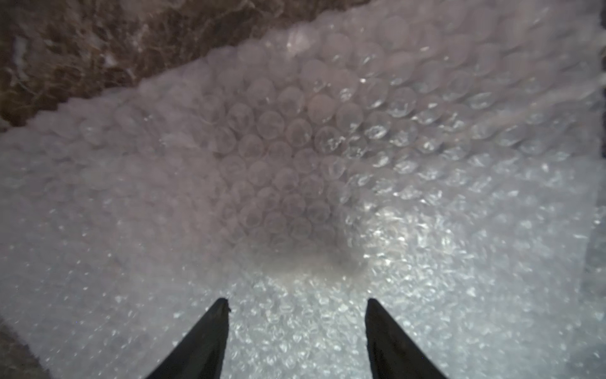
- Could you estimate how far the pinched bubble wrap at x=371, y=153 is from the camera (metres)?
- around 0.093 meters
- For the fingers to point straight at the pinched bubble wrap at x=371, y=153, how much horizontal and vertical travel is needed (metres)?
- 0.033 meters to the right, then 0.059 meters up
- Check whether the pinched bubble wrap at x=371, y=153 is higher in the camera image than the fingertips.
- yes
